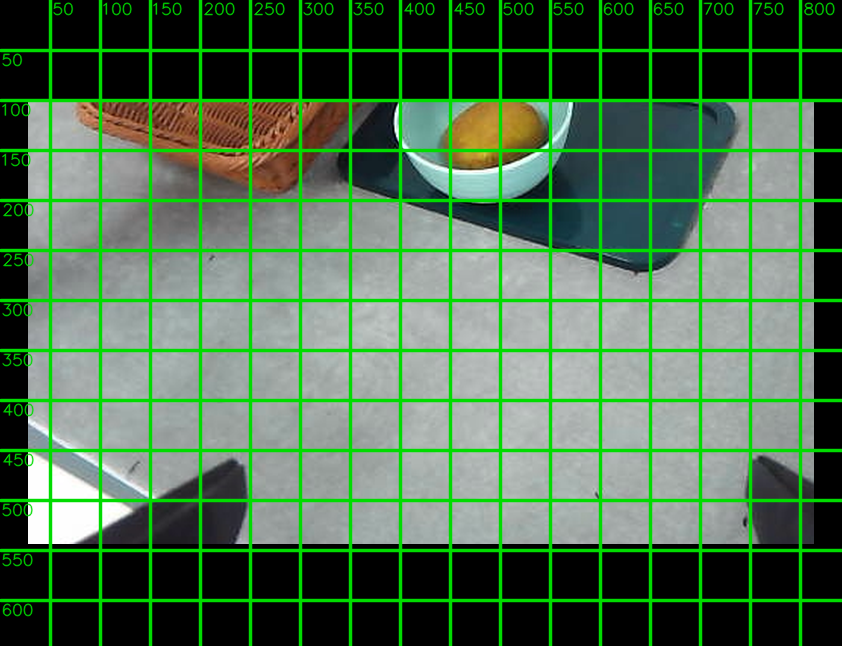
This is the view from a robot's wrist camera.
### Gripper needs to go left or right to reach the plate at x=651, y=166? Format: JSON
{"result": "right"}

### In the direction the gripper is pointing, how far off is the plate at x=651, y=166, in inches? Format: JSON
{"result_in": 15.1}

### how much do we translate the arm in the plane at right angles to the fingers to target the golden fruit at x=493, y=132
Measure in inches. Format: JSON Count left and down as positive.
{"left_in": 0.1, "down_in": -0.8}

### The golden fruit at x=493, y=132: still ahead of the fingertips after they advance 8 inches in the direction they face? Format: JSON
{"result": true}

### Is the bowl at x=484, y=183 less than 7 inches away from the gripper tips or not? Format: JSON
{"result": false}

